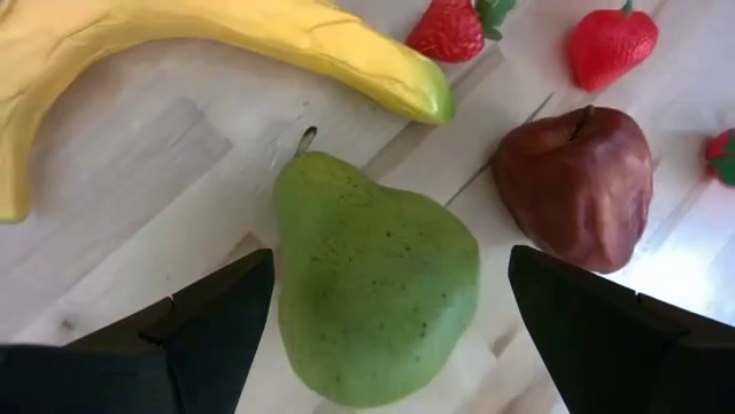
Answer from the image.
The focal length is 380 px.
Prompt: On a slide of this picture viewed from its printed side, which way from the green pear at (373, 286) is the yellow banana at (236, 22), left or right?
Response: left

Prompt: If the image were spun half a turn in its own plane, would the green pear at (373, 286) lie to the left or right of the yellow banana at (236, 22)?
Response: left

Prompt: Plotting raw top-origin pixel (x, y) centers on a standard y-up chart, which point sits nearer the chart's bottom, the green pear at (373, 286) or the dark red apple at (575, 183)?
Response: the dark red apple

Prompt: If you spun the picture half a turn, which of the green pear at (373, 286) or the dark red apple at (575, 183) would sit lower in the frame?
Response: the dark red apple

